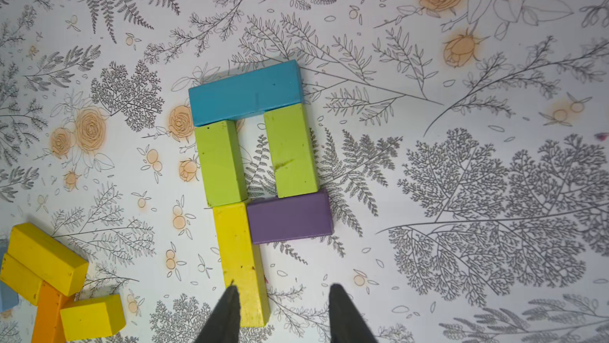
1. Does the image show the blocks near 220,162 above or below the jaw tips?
above
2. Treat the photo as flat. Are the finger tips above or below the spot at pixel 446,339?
above
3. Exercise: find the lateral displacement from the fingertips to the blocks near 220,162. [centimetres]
4.8 centimetres left
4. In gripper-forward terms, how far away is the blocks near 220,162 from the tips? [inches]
4.5 inches
